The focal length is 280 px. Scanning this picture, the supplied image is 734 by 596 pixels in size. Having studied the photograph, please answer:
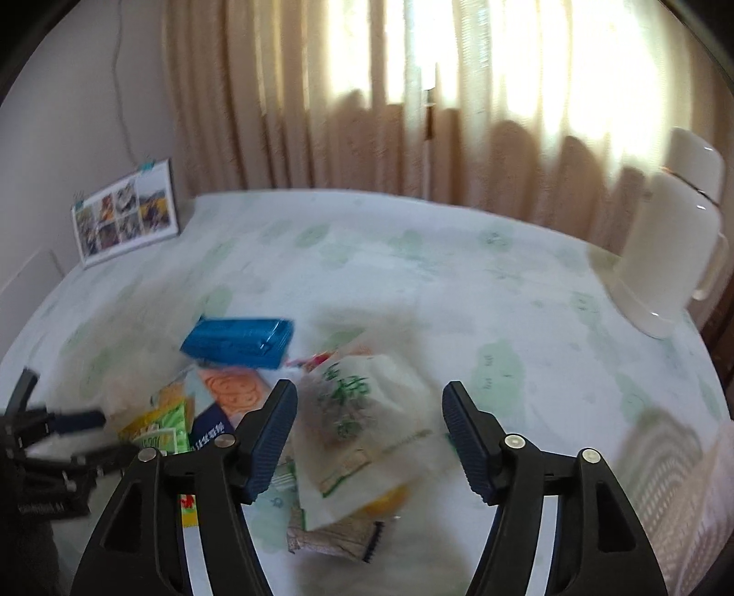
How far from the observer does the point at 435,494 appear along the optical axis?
13.5 centimetres

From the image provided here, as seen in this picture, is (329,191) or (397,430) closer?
(397,430)

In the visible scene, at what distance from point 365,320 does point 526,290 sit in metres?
0.177

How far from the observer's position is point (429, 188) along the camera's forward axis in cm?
79.8

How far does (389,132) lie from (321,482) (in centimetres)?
80.0

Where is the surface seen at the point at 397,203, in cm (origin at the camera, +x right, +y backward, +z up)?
(4.1, -36.7, 14.5)

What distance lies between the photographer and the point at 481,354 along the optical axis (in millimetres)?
211

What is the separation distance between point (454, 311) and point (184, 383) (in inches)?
9.23

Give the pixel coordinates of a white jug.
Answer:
(670, 252)

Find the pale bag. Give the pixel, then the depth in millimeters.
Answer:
[367, 427], 127 millimeters

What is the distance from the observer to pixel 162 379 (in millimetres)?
192

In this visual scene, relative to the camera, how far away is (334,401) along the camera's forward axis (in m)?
0.143

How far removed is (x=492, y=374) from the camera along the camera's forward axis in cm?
19.7

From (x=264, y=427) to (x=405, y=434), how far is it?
0.066 m

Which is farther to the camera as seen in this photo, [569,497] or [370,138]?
[370,138]

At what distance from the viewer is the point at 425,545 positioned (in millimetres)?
112

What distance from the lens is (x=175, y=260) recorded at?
34.1 centimetres

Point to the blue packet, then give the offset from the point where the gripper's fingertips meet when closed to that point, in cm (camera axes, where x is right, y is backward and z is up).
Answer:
(239, 342), offset (-9.6, -6.2, 1.3)

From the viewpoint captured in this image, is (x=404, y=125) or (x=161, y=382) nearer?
(x=161, y=382)

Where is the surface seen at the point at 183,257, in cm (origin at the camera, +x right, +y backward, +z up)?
(-26.8, -34.3, 7.6)
